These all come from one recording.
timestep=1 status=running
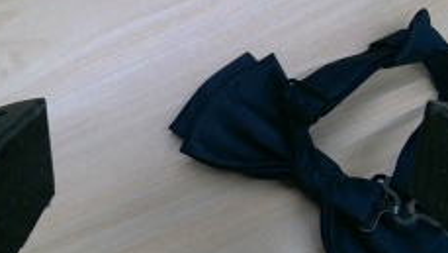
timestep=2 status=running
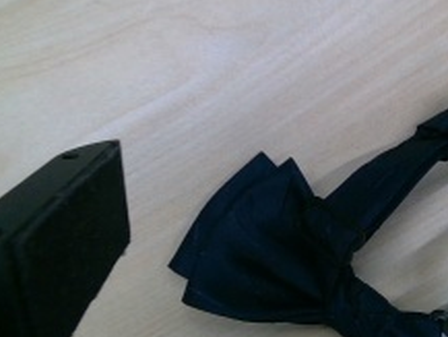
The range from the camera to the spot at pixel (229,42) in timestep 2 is 16.3cm.
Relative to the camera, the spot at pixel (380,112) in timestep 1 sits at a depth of 18.5cm.
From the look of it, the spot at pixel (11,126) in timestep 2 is 17.4cm from the camera.
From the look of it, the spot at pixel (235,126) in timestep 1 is 17.2cm from the camera.
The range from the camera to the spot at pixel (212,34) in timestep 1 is 19.3cm.
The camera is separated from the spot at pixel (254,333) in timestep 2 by 14.9cm.
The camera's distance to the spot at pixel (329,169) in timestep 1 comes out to 16.6cm.
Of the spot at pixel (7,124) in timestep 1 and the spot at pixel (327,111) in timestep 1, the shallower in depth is the spot at pixel (7,124) in timestep 1.
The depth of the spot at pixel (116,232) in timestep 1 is 17.4cm.
